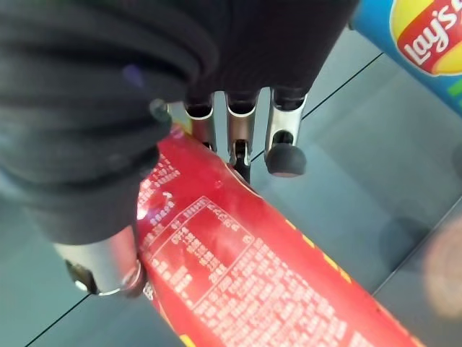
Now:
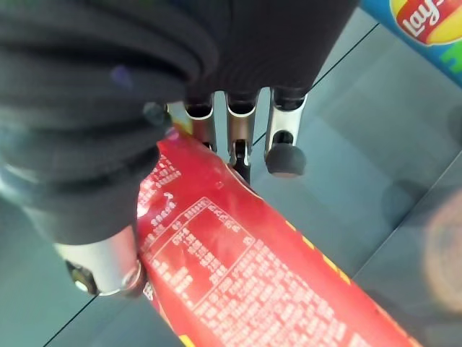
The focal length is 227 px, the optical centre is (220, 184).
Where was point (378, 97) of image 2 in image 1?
[377, 128]
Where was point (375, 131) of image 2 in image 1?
[373, 163]
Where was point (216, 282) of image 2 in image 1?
moved
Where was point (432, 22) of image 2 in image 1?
[439, 49]
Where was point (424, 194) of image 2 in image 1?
[426, 235]
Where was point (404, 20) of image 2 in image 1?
[406, 45]
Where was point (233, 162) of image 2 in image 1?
on the gripper
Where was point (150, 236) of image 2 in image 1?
moved
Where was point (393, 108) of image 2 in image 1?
[393, 141]
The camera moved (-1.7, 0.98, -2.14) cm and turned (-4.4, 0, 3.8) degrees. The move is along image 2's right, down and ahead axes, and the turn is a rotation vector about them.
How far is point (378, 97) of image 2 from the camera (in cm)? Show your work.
Match in image 1: (377, 128)
Lens distortion: small
Corrected for the turn = (377, 128) rotated by (4.4, 0, -3.8) degrees = (376, 98)
Parallax in x = 376 - 378 = -2 px, too small to triangulate
Estimated depth ≈ 30.5 cm
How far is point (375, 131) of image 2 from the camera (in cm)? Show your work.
Match in image 1: (373, 163)
Lens distortion: small
Corrected for the turn = (373, 163) rotated by (4.4, 0, -3.8) degrees = (372, 135)
Parallax in y = 135 - 131 = 4 px, too small to triangulate
Estimated depth ≈ 29.8 cm
